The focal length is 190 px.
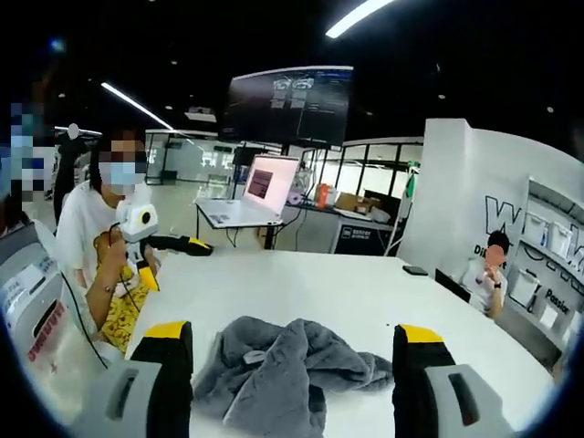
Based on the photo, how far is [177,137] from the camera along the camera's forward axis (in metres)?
4.731

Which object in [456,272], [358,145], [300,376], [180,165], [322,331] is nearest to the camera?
[300,376]

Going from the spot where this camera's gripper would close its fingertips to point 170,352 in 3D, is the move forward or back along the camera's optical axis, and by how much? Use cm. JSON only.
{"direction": "back", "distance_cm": 6.4}

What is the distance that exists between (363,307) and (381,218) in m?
2.266

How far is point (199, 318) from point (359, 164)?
4853 millimetres

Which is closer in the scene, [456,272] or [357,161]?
[456,272]

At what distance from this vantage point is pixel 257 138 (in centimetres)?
70.3

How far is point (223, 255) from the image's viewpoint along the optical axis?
627mm

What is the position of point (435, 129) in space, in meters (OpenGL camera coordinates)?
(2.179, 1.621, -1.995)

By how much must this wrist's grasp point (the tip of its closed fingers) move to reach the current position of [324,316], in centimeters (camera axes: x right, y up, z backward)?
(6.6, -14.7, -31.5)

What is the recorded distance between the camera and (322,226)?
7.276ft

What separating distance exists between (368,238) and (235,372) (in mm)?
2501

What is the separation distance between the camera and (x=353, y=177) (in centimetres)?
456.4

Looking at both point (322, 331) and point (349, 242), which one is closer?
point (322, 331)

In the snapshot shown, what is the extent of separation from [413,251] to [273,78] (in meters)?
2.744

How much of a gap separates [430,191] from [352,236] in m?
1.410

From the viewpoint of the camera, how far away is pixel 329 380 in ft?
0.726

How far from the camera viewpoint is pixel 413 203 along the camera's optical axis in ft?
8.145

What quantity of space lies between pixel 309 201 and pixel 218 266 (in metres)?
2.042

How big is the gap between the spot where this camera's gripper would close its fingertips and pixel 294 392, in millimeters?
132

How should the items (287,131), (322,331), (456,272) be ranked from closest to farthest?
(322,331), (287,131), (456,272)

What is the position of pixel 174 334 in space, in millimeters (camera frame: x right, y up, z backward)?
(-63, -53, -78)

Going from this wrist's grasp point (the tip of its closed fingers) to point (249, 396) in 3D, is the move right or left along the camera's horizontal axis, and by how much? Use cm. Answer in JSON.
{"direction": "left", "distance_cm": 6.1}

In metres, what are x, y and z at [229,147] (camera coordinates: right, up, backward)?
(-2.003, 2.748, -5.350)

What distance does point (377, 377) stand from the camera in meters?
0.243

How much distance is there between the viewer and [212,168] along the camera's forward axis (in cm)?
541.6

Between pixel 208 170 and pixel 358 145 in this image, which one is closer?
pixel 358 145
